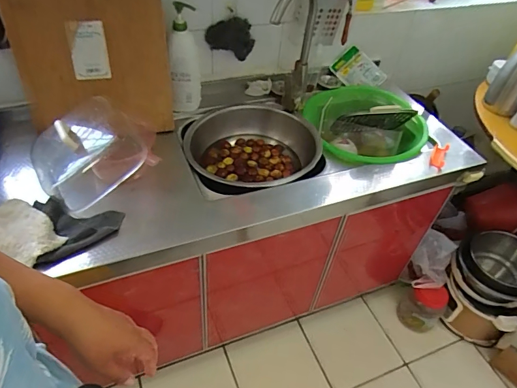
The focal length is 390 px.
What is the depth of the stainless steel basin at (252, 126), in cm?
111.5
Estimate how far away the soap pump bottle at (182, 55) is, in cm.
106.4
